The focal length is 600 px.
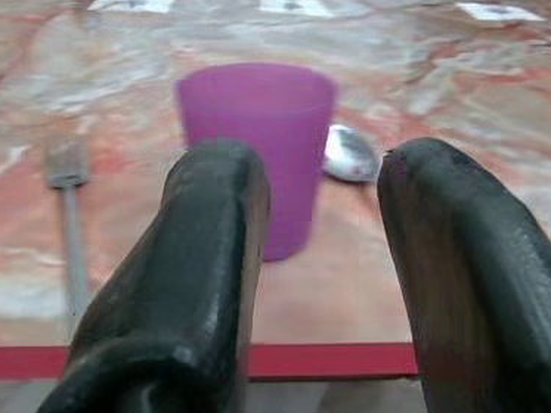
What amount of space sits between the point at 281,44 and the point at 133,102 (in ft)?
0.722

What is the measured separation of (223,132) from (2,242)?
140 millimetres

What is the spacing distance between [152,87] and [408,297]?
0.455m

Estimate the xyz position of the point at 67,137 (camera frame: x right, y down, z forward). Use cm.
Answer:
(-14.3, -4.6, 42.2)

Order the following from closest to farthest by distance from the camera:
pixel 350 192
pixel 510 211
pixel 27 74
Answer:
pixel 510 211 < pixel 350 192 < pixel 27 74

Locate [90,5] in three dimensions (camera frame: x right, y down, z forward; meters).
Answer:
(-0.239, -0.260, 0.803)

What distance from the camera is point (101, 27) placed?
0.697 metres

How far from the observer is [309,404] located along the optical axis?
114.8 centimetres

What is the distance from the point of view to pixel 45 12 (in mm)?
756

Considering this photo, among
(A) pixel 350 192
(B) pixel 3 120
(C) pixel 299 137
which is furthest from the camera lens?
(B) pixel 3 120

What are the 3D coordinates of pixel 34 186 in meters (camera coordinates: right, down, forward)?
(-0.141, -0.011, 0.360)

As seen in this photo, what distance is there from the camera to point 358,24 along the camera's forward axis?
0.747 meters

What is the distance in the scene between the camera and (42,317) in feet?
0.844

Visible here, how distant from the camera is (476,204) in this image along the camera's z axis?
0.237 feet

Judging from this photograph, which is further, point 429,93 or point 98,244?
point 429,93

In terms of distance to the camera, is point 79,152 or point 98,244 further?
point 79,152

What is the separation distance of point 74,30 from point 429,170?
0.677 meters

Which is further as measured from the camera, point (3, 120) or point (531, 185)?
point (3, 120)

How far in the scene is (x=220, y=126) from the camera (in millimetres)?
247

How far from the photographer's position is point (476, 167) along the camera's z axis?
0.278ft

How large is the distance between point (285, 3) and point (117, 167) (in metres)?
0.536

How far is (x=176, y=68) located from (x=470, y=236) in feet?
1.721

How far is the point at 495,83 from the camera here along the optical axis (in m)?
0.554
